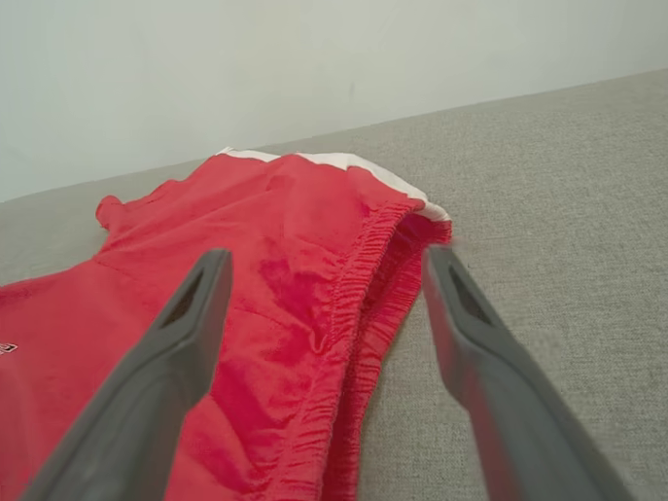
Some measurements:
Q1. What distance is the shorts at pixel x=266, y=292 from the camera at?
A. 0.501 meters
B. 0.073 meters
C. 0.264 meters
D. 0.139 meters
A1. C

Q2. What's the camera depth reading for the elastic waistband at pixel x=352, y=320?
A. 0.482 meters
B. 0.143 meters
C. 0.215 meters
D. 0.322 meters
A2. C

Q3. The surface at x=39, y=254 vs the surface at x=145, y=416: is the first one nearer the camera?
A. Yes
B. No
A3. B

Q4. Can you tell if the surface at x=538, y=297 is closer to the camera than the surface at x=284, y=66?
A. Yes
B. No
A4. A

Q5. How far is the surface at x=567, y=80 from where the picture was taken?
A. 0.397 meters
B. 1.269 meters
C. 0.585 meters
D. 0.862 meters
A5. C

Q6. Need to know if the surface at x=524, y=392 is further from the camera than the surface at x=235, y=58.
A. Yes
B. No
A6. B

